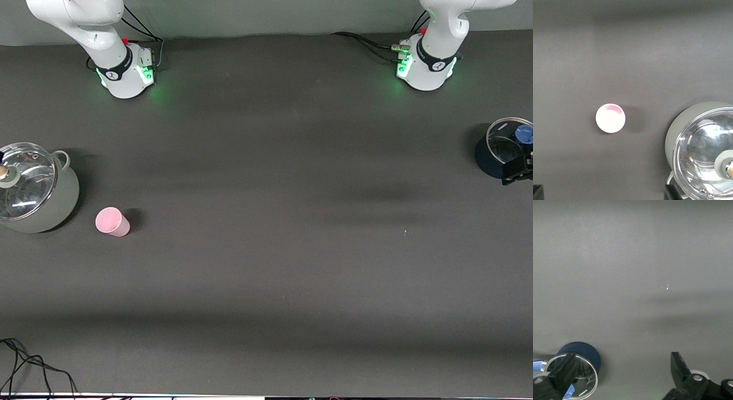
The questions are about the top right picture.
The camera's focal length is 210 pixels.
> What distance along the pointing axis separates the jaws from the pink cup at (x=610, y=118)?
About 17.4 inches along the axis.
